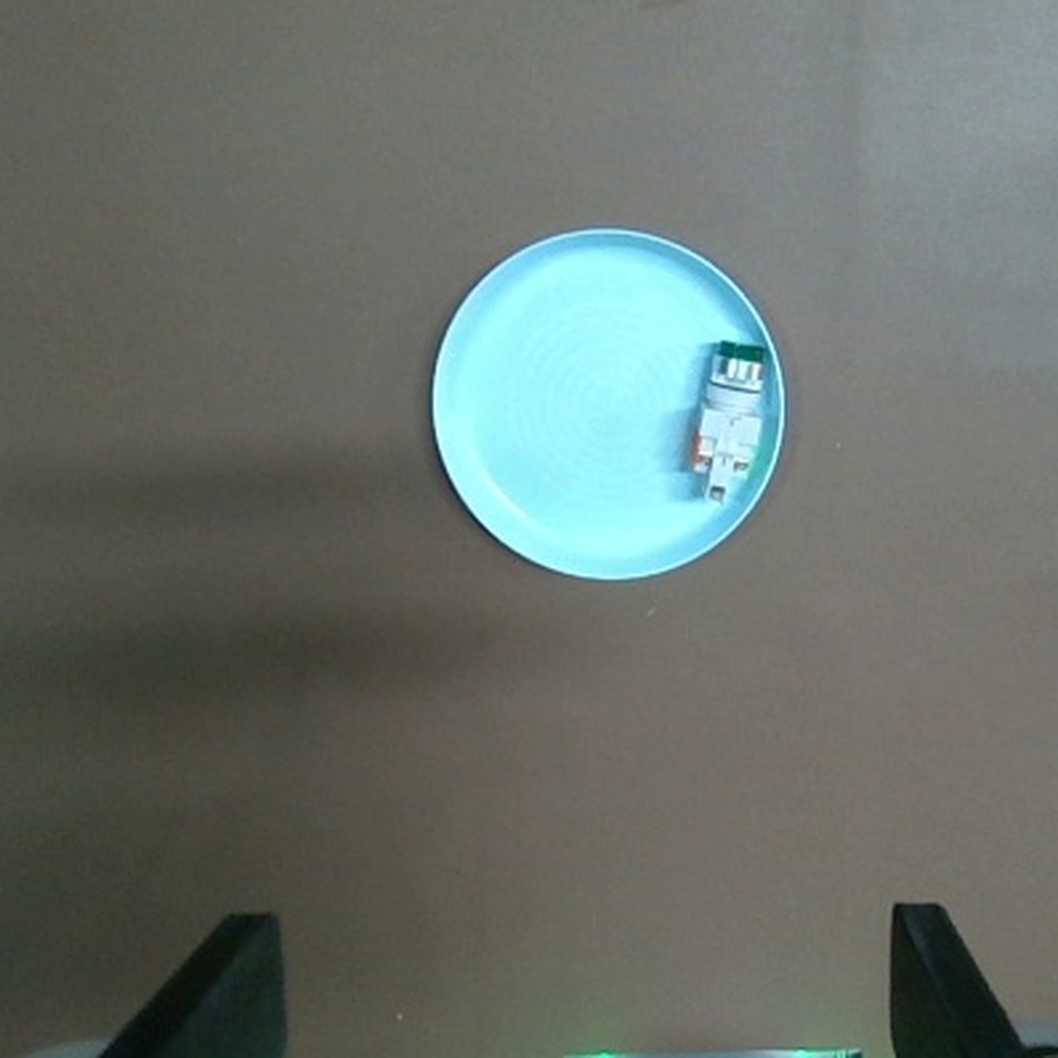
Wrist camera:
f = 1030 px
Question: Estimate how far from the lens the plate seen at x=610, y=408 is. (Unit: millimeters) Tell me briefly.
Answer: The depth of the plate seen at x=610, y=408 is 556 mm.

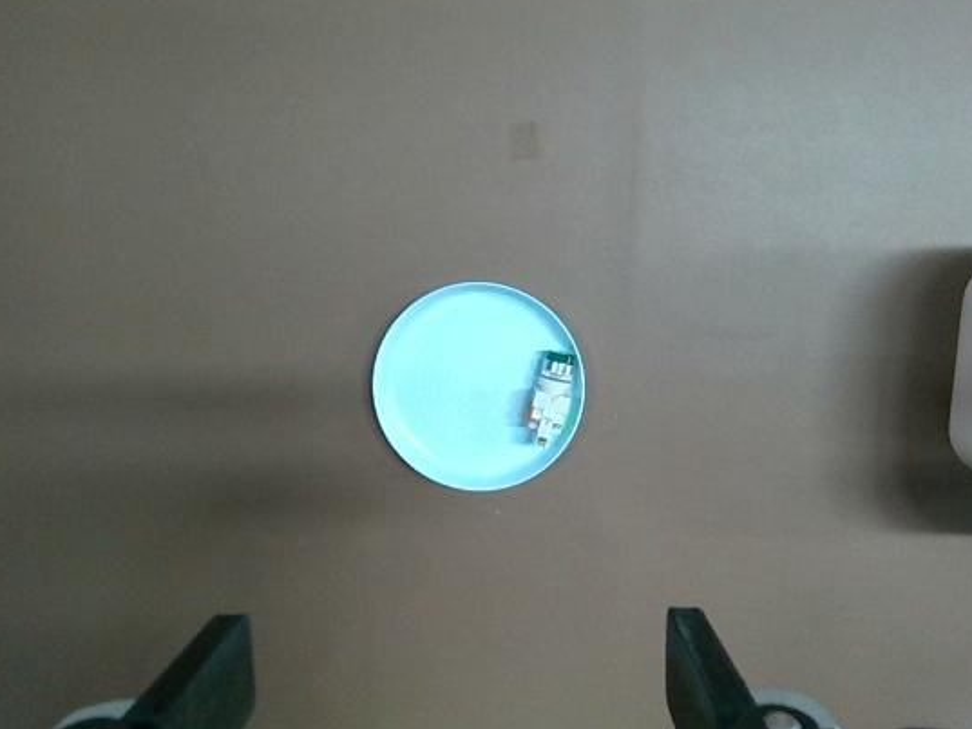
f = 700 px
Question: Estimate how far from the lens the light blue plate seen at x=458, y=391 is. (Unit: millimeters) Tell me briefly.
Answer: The depth of the light blue plate seen at x=458, y=391 is 627 mm.

